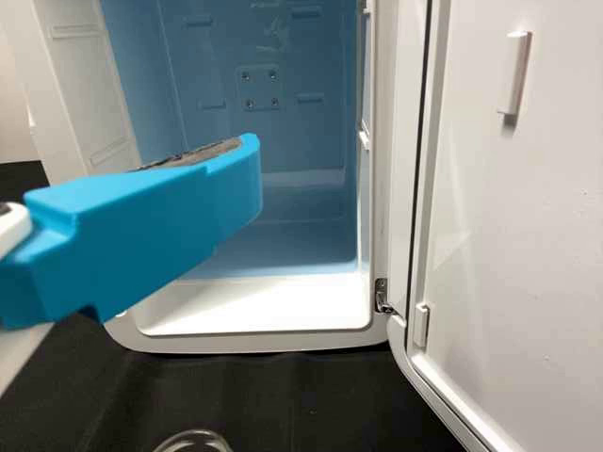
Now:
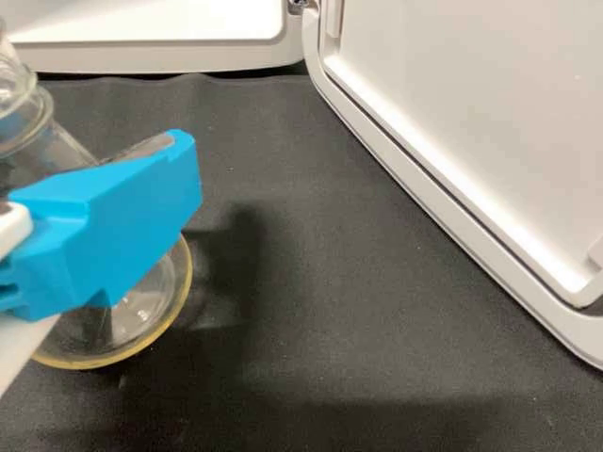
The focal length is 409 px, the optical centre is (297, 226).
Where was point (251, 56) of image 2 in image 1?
[343, 339]
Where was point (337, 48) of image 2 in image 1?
[423, 352]
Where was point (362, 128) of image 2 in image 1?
[455, 426]
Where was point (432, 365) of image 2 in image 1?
out of view
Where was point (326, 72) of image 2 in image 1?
[414, 367]
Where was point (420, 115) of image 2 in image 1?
[514, 437]
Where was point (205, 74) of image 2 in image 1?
[304, 353]
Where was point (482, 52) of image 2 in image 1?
[567, 416]
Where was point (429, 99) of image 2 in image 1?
[521, 428]
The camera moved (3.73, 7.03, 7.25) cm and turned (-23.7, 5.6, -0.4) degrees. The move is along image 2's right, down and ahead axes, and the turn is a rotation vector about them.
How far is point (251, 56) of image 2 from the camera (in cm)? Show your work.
Match in image 1: (343, 339)
Lens distortion: small
With the camera's turn undone = (343, 339) rotated by (23.7, -5.6, 0.4) degrees = (301, 167)
Disparity in y = 167 - 56 = 111 px
Pixels from centre = 167 - 226 = -59 px
Depth = (focal length × move down - pixels from centre × move ahead) / disparity = (409 × 7.03 - (-59) × 7.25) / 111 = (2875.27 - (-427.75)) / 111 = 3303.02 / 111 = 29.8 cm
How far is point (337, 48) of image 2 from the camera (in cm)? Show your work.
Match in image 1: (423, 352)
Lens distortion: small
With the camera's turn undone = (423, 352) rotated by (23.7, -5.6, 0.4) degrees = (376, 179)
Disparity in y = 179 - 48 = 131 px
Pixels from centre = 179 - 226 = -47 px
Depth = (focal length × move down - pixels from centre × move ahead) / disparity = (409 × 7.03 - (-47) × 7.25) / 131 = (2875.27 - (-340.75)) / 131 = 3216.02 / 131 = 24.5 cm
